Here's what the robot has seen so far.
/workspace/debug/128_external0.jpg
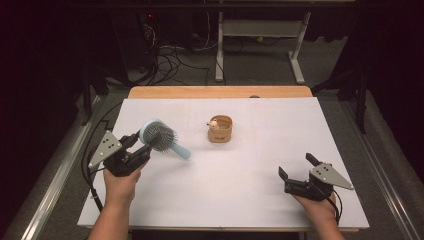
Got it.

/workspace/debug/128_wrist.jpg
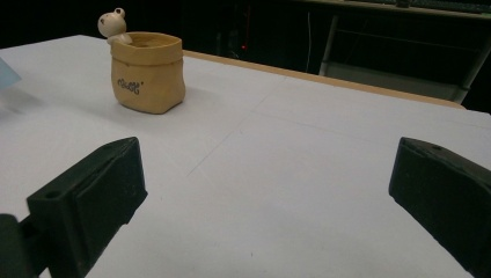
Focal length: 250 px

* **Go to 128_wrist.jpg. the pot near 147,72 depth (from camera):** 265 millimeters.
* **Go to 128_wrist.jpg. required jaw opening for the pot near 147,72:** 79 millimeters.
